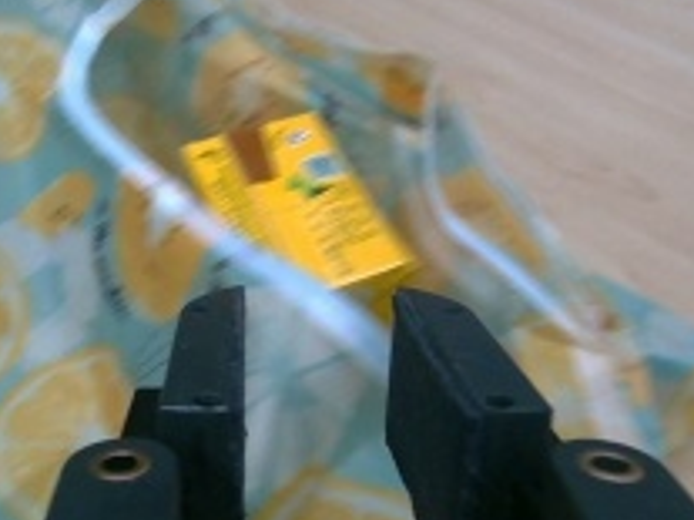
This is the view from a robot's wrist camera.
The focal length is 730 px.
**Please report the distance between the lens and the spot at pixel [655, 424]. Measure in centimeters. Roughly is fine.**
About 25 cm from the camera.

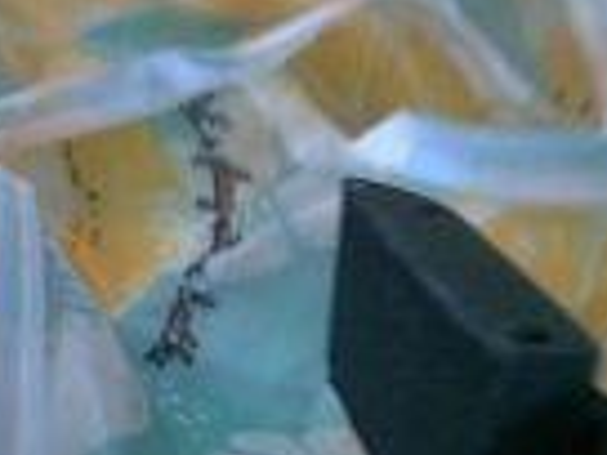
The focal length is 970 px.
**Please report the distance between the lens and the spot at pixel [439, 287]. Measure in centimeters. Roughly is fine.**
About 9 cm from the camera.

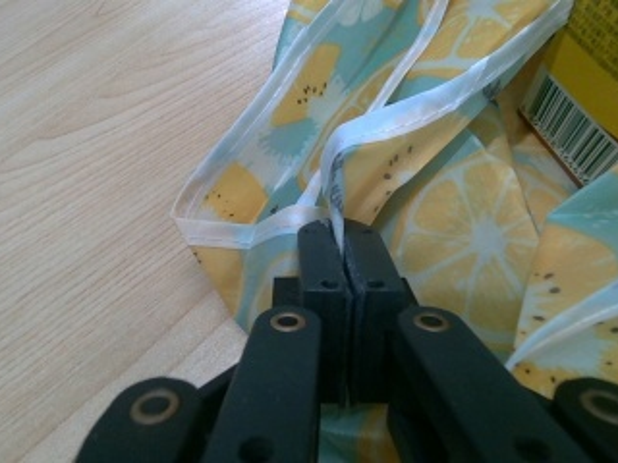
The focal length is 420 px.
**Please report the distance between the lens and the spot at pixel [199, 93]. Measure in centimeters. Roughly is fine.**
About 17 cm from the camera.

